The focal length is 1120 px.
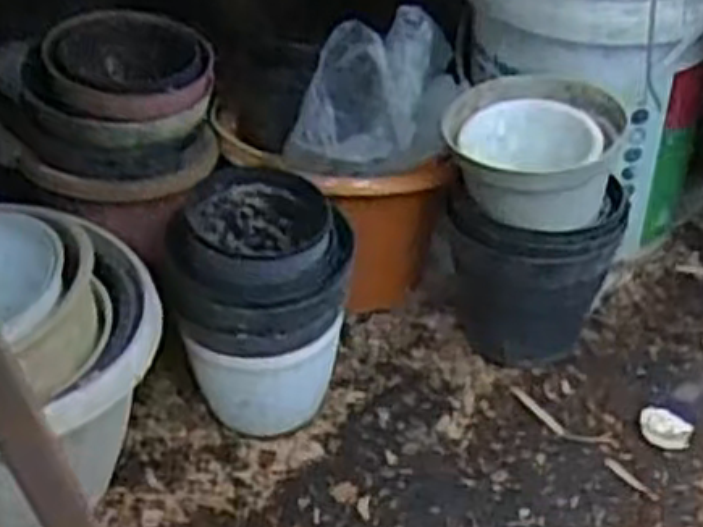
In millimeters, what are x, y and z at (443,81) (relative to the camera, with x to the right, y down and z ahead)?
(101, -194, 1201)

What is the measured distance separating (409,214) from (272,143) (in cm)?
16.1

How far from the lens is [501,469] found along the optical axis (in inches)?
41.91

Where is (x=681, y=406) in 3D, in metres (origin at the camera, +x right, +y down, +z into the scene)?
(0.347, 0.150, 1.144)

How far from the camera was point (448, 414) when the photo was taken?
1124mm

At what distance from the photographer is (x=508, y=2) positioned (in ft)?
3.73

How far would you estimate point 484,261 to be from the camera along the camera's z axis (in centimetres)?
106.4

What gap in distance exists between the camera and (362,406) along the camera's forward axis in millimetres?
1136

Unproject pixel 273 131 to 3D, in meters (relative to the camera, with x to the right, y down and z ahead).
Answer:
(-0.077, -0.135, 1.163)

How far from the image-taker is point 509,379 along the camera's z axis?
1166mm

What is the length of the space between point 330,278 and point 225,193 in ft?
0.45

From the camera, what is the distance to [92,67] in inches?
40.35

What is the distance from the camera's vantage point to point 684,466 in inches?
42.34

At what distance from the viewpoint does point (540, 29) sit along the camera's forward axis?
1.14m

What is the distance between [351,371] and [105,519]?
11.77 inches
